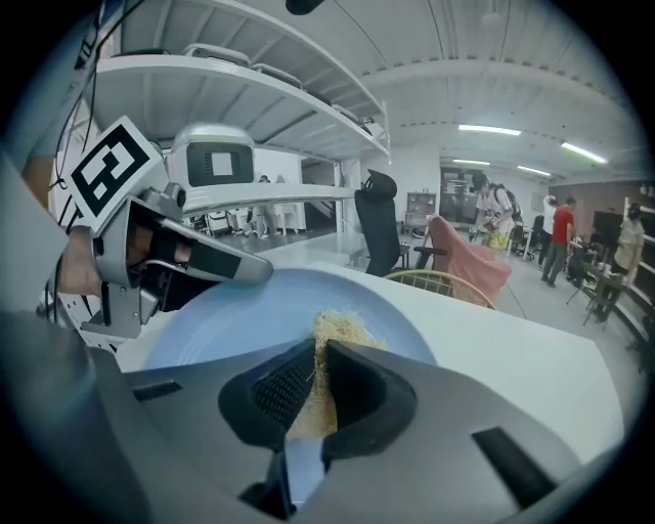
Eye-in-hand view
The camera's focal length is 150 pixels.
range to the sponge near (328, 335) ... 11.8 cm
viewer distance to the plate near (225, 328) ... 13.8 cm
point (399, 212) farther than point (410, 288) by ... 392.7 cm
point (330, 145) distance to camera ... 104.5 cm
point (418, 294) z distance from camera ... 30.3 cm
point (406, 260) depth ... 177.0 cm
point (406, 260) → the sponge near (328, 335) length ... 194.4 cm
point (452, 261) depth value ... 96.4 cm
